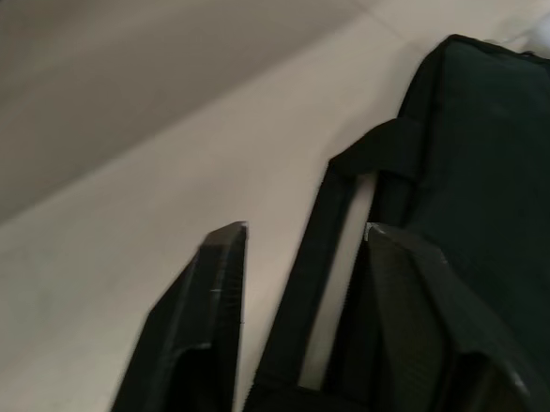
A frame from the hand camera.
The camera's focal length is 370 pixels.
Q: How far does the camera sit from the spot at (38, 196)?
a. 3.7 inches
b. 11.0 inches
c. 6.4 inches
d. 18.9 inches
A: c. 6.4 inches
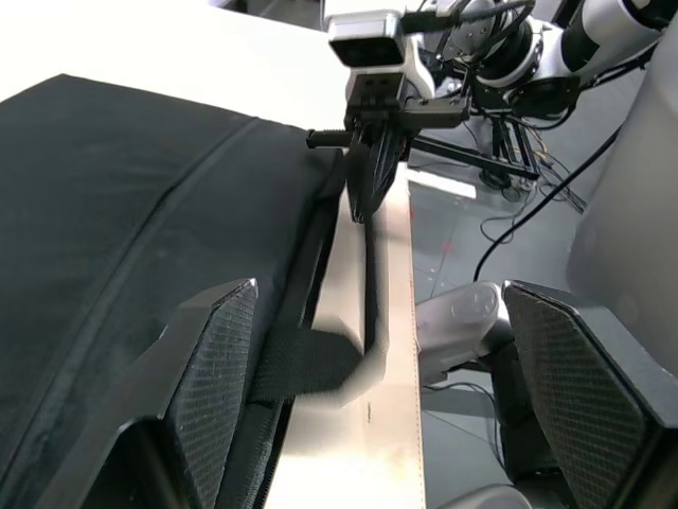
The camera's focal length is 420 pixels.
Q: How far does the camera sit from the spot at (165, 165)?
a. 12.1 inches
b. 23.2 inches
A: a. 12.1 inches
